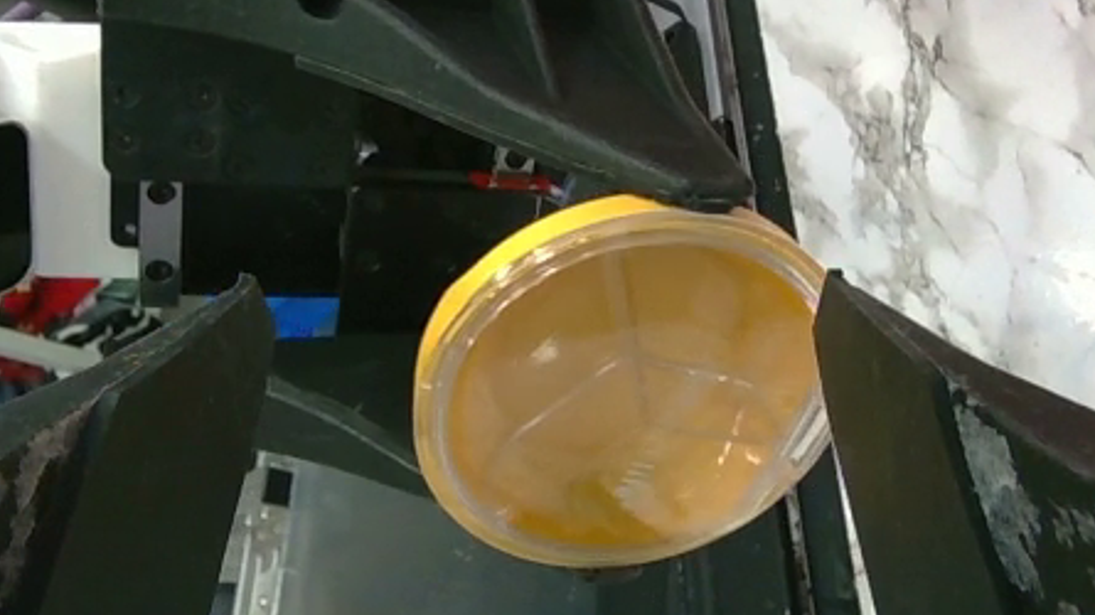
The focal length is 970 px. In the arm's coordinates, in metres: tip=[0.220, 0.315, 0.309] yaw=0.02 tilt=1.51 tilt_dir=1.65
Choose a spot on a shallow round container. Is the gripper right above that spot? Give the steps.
Shallow round container: pixel (616, 404)
Where the gripper would land: (543, 302)
Error right in the image ≈ -0.012 m (as if seen from straight overhead; perspective puts the point's pixel right of the landing spot)
Error up in the image ≈ -0.005 m
Image right, in the arm's axes = (cos(yaw), sin(yaw)) = (cos(0.02), sin(0.02)) = (1.000, 0.020)
Image up, in the arm's axes = (-sin(yaw), cos(yaw)) = (-0.020, 1.000)
Move = error right × image right + error up × image up = -0.012 × (1.000, 0.020) + (-0.005) × (-0.020, 1.000) = (-0.012, -0.005) m
New position = tip + move = (0.220, 0.315) + (-0.012, -0.005) = (0.208, 0.310) m
Length of the move = √((-0.012)² + (-0.005)²) = 0.013 m
Lined up (within 0.02 m)? 0.013 < 0.02, so yes
